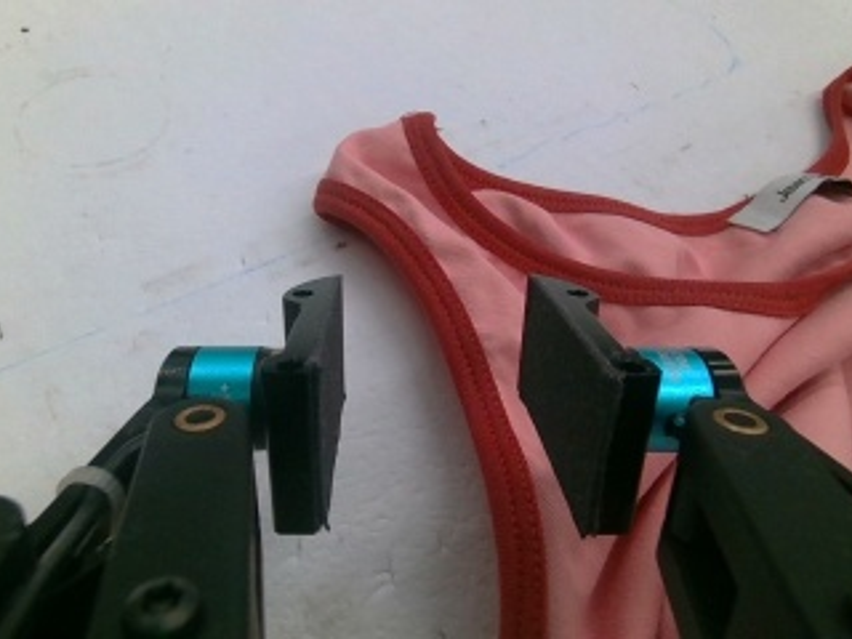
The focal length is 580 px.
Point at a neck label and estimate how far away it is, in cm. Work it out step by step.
Pixel: (792, 201)
Opposite edges: (730, 222), (848, 178)
Apparent size = sqrt((848 - 730)^2 + (222 - 178)^2) = 126 px
Real size: about 4.5 cm
Distance = focal length * real size / apparent size = 580 * 4.5 / 126 = 20.7 cm
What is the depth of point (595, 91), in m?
0.237
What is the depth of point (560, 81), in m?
0.240
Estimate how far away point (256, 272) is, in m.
0.168
